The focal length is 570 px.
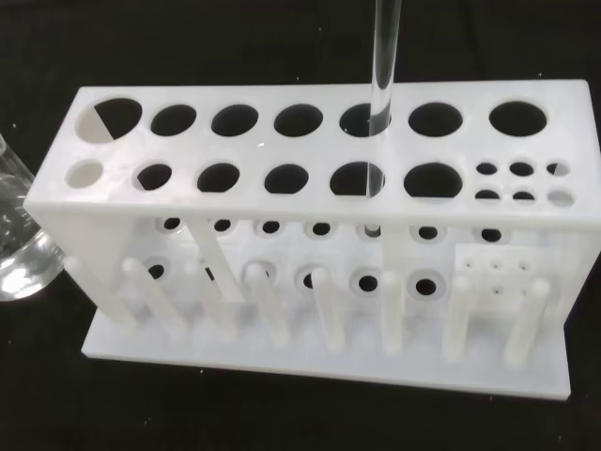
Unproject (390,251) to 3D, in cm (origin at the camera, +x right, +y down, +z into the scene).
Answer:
(3.5, 1.0, 23.3)

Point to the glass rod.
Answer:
(383, 85)

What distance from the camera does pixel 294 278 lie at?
0.978ft

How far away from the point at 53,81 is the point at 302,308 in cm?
27.8

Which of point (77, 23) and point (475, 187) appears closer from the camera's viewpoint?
point (475, 187)

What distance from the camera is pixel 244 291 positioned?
294 millimetres

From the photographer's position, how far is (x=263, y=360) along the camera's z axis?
10.86 inches

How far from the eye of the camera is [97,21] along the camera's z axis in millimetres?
466

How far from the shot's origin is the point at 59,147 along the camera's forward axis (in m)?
0.26

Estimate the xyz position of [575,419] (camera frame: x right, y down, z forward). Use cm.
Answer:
(11.6, 8.3, 24.8)

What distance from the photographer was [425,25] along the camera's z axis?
407 millimetres

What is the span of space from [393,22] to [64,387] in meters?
0.23

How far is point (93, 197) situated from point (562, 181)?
18.0cm

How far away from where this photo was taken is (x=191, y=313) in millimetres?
294

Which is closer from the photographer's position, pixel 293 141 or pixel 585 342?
pixel 293 141

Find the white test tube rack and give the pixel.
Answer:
(310, 235)

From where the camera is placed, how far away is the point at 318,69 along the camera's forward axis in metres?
0.40

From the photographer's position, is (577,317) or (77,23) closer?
(577,317)

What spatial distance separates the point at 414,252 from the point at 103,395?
0.559ft
